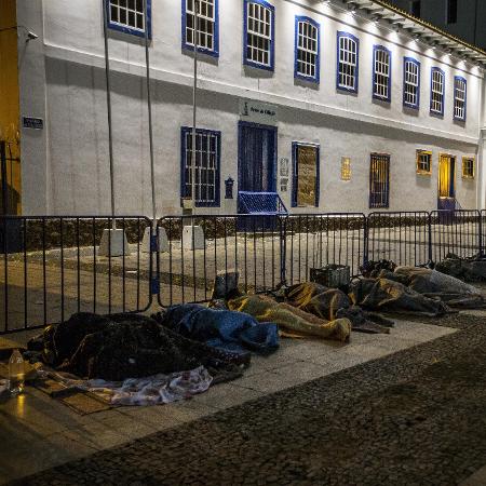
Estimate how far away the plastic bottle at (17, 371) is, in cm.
458.6
